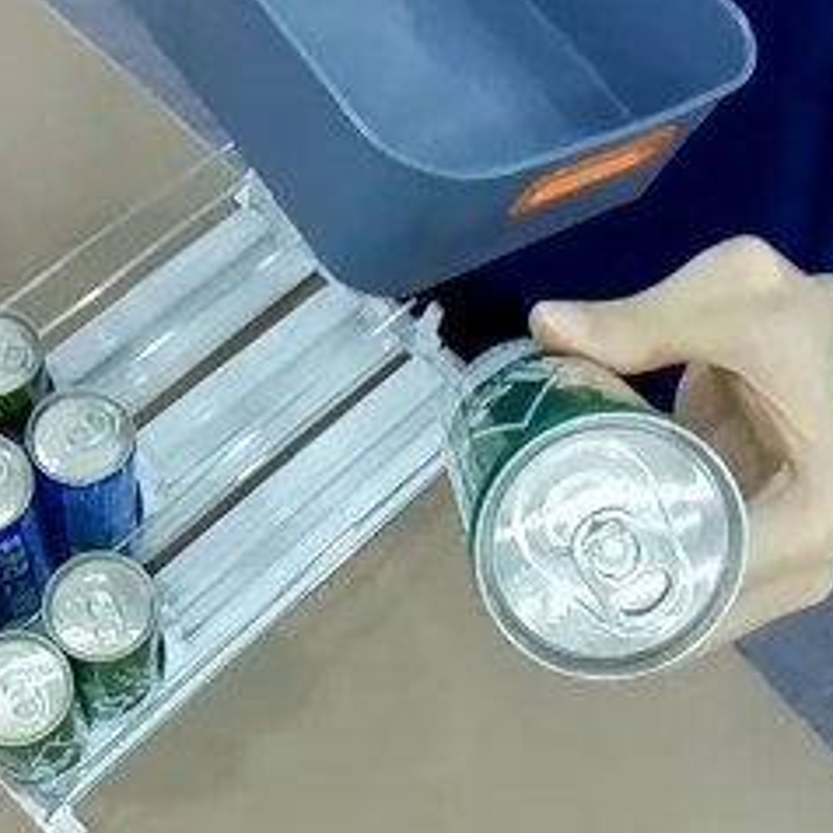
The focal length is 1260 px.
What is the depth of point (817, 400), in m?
0.344
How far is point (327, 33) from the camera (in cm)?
53.6
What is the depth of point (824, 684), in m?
1.730
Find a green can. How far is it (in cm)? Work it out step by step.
Location: (99, 614)
Edges: (64, 651), (154, 611)
Apparent size = √((154 - 64)² + (651 - 611)²) = 98 px
Physical size ≈ 4.4 cm
Depth = focal length · physical size / apparent size = 1260 · 4.4 / 98 = 56.6 cm
